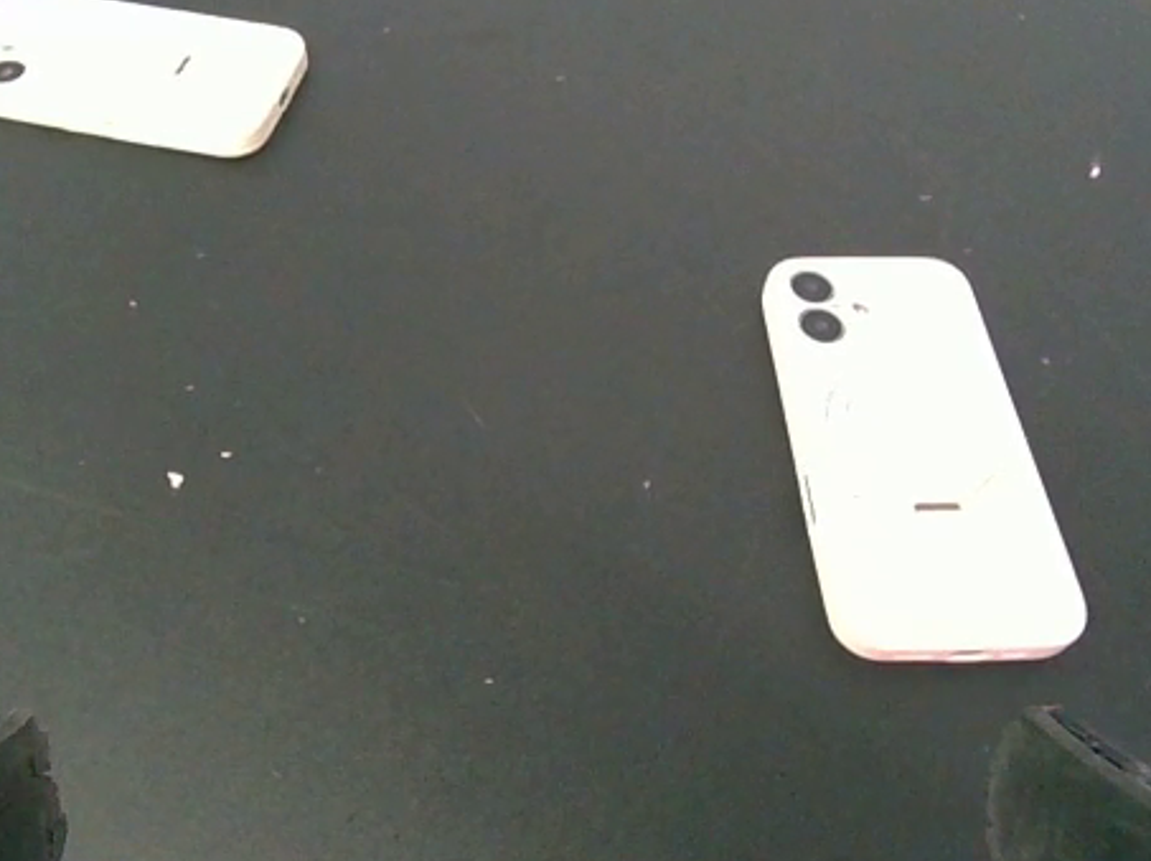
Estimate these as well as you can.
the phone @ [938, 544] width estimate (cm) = 7.6
